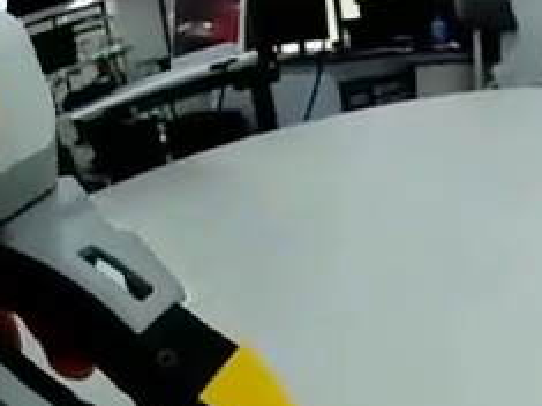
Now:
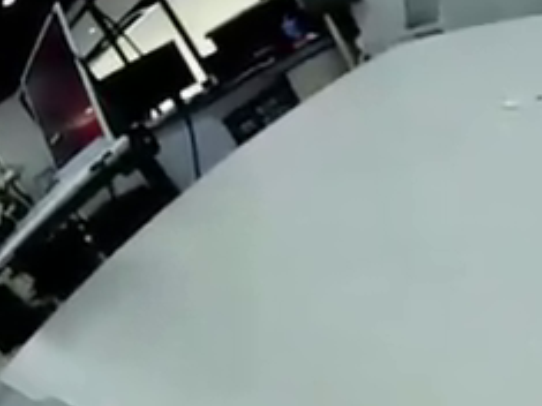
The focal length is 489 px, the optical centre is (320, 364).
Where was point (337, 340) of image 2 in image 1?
[407, 317]
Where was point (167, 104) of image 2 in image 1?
[291, 47]
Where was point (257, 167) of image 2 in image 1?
[375, 131]
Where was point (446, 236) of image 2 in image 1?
[540, 270]
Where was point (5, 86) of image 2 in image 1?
out of view
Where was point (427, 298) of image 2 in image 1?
[507, 317]
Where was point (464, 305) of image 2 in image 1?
[541, 339]
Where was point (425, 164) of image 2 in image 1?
[536, 200]
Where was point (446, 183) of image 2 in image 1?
out of view
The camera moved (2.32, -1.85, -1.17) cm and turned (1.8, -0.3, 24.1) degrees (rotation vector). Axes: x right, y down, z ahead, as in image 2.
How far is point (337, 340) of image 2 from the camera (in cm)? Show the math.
Match in image 1: (407, 317)
Lens distortion: small
With the camera's turn undone = (407, 317) rotated by (-1.8, 0.3, -24.1) degrees = (386, 300)
Parallax in x = 386 - 337 = 49 px
Pixels from centre = 386 - 320 = 66 px
Depth = (focal length × move right - pixels from centre × move ahead) / parallax = (489 × 2.32 - 66 × (-1.17)) / 49 = (1134.48 - (-77.22)) / 49 = 1211.7 / 49 = 24.7 cm
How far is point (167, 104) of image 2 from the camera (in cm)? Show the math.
Match in image 1: (291, 47)
Lens distortion: too large to triangulate
Estimated depth ≈ 226.2 cm
